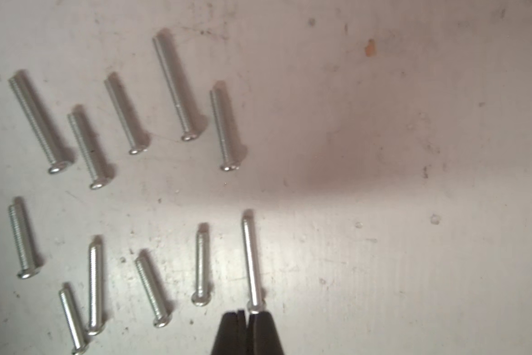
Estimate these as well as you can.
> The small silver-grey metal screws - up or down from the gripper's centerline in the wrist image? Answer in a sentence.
In the wrist camera image, pointing straight at the small silver-grey metal screws requires the gripper to move up.
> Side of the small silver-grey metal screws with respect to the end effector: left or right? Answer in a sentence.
For alignment with the small silver-grey metal screws, the direction of travel is left.
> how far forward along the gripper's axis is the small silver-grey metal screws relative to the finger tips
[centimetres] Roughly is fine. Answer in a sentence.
Along where the gripper points, the separation between its tips and the small silver-grey metal screws is 6 centimetres.
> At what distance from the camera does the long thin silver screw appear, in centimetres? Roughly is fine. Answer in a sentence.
The long thin silver screw has a depth from the camera of 14 centimetres.
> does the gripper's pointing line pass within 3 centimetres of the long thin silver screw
yes
